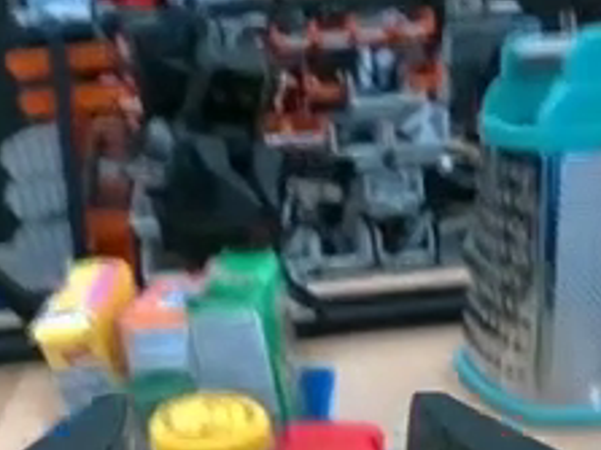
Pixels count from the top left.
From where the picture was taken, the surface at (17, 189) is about 293cm away.
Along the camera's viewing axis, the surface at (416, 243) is 247cm out.
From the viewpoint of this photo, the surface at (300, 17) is 255cm away.
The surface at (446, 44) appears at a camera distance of 259cm.
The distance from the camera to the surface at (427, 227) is 246cm.
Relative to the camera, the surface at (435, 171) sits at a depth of 245cm.
